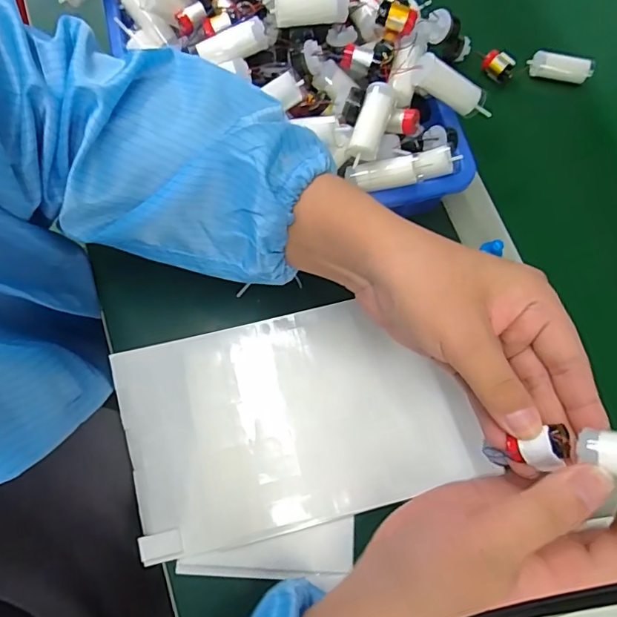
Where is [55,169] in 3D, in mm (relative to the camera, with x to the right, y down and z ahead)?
(-148, -81, 285)

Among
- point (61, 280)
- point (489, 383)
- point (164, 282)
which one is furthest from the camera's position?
point (164, 282)

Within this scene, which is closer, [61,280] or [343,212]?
[343,212]

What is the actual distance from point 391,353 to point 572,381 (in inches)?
5.32

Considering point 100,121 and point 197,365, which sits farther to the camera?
point 197,365

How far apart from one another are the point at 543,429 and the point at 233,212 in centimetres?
19.9

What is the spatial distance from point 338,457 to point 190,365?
12.9 cm

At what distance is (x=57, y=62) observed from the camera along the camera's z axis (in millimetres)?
268

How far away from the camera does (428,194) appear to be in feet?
1.159

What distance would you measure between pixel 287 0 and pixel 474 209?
0.229 meters

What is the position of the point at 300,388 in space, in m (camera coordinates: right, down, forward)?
(-0.006, 0.059, 0.362)

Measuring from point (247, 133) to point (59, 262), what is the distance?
0.176 meters

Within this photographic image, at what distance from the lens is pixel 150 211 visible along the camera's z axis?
0.285 metres

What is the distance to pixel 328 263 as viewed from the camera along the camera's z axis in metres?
0.281

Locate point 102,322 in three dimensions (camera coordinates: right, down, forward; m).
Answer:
(-0.162, 0.011, 0.383)

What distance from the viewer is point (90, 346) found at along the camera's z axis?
14.45 inches

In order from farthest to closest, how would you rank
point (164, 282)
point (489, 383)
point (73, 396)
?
1. point (164, 282)
2. point (73, 396)
3. point (489, 383)

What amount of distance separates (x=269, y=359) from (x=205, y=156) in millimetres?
165

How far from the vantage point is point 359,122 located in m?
0.329

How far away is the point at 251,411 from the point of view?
1.184 ft

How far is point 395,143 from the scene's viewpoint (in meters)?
0.349

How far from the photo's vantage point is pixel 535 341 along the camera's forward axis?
253 mm
